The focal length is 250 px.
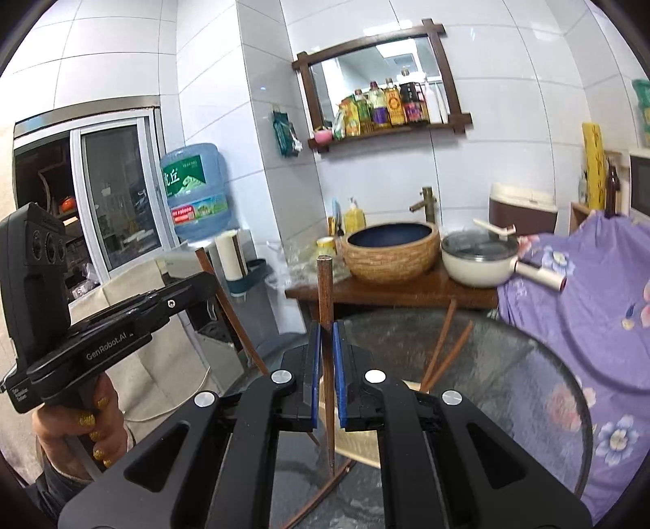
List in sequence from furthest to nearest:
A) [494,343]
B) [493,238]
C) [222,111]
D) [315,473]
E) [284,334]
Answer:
[284,334], [222,111], [493,238], [494,343], [315,473]

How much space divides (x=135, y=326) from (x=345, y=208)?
1.213m

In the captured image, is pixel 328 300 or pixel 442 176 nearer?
pixel 328 300

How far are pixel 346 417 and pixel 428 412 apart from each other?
26 millimetres

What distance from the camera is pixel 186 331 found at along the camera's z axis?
1.081m

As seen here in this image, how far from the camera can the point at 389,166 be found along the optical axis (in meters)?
1.072

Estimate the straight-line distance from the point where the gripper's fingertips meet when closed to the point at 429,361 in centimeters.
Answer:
46.2

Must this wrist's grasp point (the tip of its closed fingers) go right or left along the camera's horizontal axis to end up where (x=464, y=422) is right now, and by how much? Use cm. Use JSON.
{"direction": "right", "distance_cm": 3.8}

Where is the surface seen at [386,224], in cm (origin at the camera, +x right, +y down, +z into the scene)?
(27.9, -17.2, 109.2)

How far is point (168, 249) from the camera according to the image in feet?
3.422

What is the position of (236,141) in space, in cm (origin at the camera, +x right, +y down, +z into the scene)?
(-36.4, -50.1, 90.4)

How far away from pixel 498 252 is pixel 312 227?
2.727 feet

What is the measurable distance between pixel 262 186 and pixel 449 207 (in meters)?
0.816

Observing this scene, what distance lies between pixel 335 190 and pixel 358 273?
0.539 m

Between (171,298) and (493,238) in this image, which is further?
(493,238)

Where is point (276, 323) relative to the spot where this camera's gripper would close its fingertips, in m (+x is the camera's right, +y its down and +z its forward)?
(-0.245, 0.266, 1.085)

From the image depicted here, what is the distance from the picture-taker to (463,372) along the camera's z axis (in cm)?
42.6

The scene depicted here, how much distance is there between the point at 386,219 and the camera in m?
1.178

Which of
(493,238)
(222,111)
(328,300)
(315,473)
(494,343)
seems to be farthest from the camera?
(222,111)

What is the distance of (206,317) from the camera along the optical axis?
3.448 ft

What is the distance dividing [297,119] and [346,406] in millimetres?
1258

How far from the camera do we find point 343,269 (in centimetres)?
97.7

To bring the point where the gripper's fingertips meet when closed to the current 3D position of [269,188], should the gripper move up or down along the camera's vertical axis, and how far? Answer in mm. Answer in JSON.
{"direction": "up", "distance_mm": 325}

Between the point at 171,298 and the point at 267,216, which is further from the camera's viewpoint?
the point at 267,216

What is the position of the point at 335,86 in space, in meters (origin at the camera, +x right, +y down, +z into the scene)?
(0.055, -0.876, 1.019)

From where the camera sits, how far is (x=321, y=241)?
1191mm

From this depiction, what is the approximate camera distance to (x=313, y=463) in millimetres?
317
